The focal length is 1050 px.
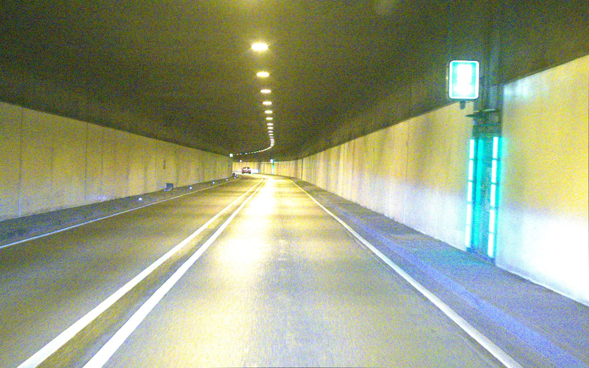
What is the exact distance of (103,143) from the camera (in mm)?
36276

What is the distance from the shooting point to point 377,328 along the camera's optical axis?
10.4 meters

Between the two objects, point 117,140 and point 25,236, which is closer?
point 25,236

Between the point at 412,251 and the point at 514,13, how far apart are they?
533cm

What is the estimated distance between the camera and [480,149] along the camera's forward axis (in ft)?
56.6

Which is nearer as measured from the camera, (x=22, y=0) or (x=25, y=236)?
(x=25, y=236)

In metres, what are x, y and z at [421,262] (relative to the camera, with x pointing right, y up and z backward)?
(2.06, -1.31, -16.74)

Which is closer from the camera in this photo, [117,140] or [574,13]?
[574,13]

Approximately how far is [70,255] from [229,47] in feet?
43.1

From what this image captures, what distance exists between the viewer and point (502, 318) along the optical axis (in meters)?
10.4

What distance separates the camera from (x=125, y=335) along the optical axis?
949 cm

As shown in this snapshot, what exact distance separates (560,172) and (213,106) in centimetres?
4755

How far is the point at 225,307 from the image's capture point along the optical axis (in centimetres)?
1162

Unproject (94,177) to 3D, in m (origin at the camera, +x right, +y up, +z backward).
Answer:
(-6.58, 0.10, -34.98)

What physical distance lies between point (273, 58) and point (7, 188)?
1058 centimetres

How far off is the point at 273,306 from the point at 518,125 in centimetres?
476

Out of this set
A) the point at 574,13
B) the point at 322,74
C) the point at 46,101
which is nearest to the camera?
the point at 574,13

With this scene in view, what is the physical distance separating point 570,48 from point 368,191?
1121 inches

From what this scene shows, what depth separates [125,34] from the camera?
2711 centimetres

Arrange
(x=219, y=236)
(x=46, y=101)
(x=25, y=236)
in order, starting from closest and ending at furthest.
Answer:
(x=25, y=236) < (x=219, y=236) < (x=46, y=101)

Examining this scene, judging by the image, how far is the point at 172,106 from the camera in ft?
188

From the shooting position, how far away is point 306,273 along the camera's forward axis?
15668mm

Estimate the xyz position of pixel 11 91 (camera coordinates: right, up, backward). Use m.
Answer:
(-6.42, 2.02, -23.97)
